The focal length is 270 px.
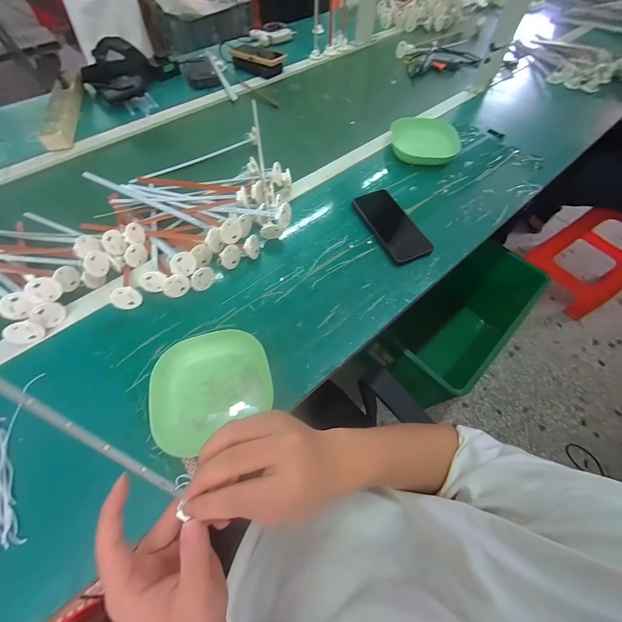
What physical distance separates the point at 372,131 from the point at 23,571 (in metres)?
0.94

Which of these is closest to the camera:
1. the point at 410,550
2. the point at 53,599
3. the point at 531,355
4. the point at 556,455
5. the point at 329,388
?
the point at 410,550

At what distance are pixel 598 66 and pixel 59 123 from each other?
56.34 inches

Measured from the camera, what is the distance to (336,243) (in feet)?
1.57

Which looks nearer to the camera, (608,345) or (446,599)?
(446,599)

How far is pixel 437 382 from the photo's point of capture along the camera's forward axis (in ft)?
2.49

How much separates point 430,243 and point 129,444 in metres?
0.52

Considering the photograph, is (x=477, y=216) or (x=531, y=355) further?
(x=531, y=355)

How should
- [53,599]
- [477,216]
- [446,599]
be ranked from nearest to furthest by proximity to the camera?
[446,599]
[53,599]
[477,216]

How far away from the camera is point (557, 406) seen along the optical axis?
1096 millimetres

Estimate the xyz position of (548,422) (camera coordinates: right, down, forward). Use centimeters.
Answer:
(94.7, 44.5, 107.3)

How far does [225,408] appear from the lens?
343 millimetres

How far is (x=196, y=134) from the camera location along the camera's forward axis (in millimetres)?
761

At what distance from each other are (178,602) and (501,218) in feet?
2.20

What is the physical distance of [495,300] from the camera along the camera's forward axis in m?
1.12

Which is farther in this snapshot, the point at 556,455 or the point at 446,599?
the point at 556,455

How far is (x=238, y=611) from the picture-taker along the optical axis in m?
0.37

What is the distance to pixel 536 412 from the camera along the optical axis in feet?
3.57

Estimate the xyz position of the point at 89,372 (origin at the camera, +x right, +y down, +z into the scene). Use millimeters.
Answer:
(-295, 82, 358)

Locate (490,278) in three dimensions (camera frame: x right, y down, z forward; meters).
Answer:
(0.747, -0.137, 1.118)

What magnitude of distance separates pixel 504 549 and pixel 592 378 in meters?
1.45

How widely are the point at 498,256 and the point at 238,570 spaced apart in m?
1.23

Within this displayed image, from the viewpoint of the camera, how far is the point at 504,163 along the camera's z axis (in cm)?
59.6
